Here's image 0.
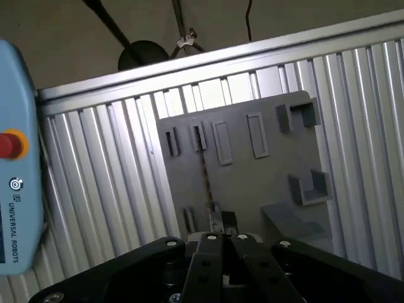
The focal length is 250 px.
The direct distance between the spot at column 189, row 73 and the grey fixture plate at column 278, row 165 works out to 6.8 inches.
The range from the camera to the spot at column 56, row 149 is 13.3 inches.
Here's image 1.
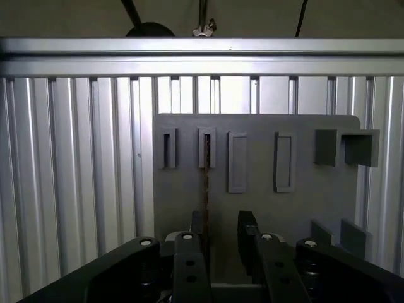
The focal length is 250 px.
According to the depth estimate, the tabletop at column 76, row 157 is 9.8 inches from the camera.
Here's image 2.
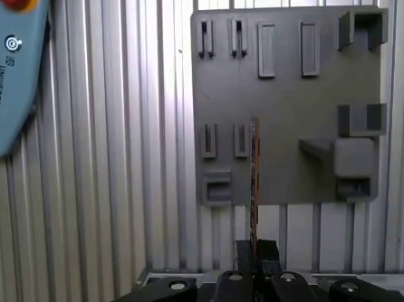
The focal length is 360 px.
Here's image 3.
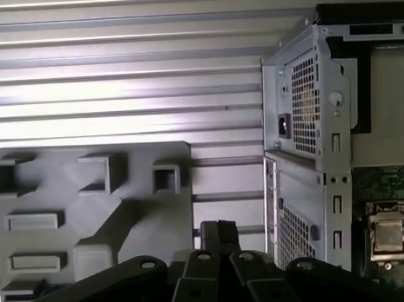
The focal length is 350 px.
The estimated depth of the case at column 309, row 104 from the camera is 10.6 inches.
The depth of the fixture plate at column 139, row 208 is 14.8 inches.
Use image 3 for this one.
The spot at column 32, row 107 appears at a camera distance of 14.6 inches.
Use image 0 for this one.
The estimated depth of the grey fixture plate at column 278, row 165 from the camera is 13.2 inches.
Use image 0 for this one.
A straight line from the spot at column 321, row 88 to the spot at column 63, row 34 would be 45.7 inches long.
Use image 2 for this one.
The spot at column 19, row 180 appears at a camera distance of 16.8 inches.
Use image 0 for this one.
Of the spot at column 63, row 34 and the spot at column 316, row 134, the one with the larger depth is the spot at column 63, row 34.
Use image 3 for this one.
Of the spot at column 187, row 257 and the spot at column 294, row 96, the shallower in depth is the spot at column 187, row 257.
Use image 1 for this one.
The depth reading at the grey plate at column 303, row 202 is 9.9 inches.
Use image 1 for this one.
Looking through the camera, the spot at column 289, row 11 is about 39.7 inches away.
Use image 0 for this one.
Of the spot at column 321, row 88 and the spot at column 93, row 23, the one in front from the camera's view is the spot at column 321, row 88.
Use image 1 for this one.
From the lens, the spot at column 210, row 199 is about 9.8 inches away.
